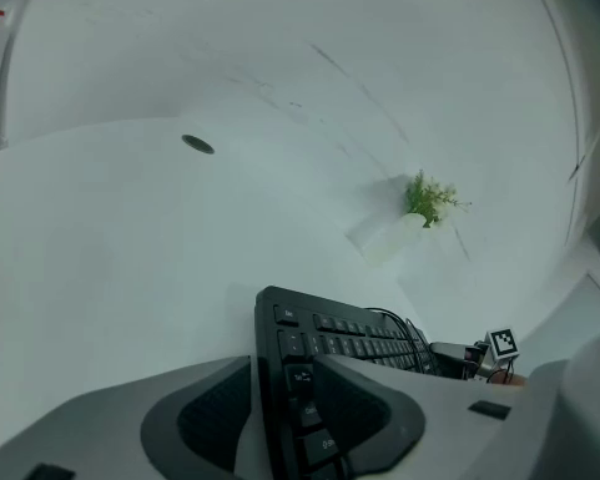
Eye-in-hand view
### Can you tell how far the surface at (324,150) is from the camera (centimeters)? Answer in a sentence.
The camera is 45.4 cm from the surface at (324,150).

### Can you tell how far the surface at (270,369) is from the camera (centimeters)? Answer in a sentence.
The camera is 9.9 cm from the surface at (270,369).

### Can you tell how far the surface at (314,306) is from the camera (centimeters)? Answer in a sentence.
The camera is 14.5 cm from the surface at (314,306).

